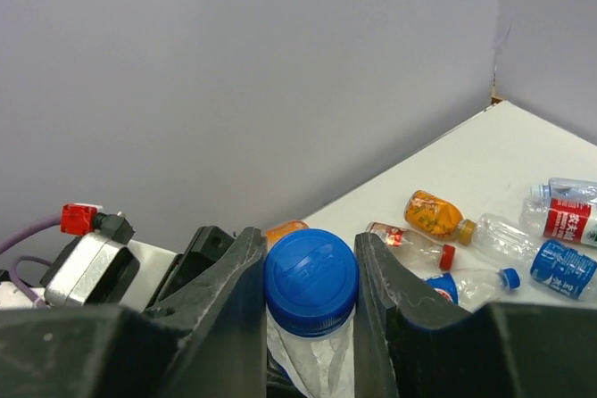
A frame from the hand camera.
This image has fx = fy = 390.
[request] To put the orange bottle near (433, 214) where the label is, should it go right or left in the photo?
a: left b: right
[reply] b
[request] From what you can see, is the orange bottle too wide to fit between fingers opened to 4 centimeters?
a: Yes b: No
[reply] a
